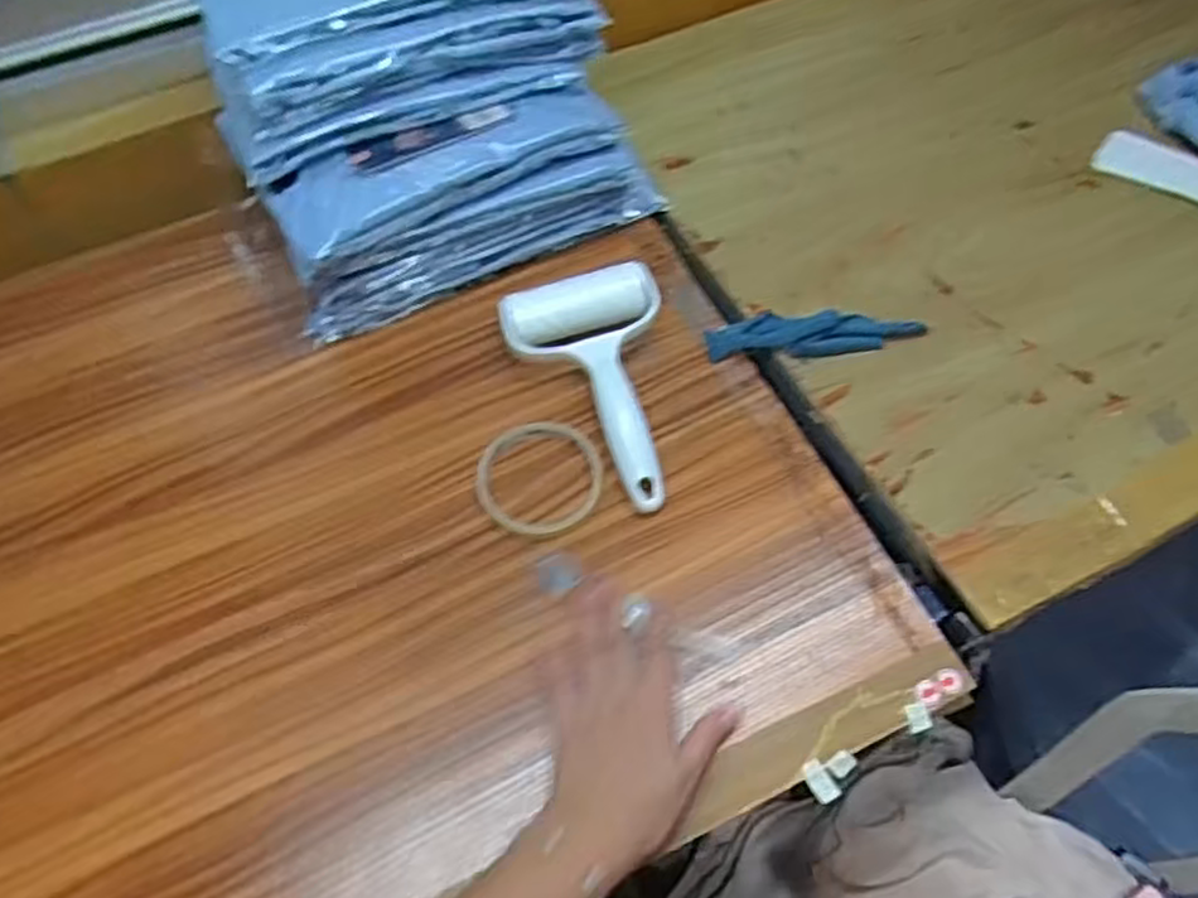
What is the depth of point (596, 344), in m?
0.58
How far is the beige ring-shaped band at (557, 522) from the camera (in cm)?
58.6
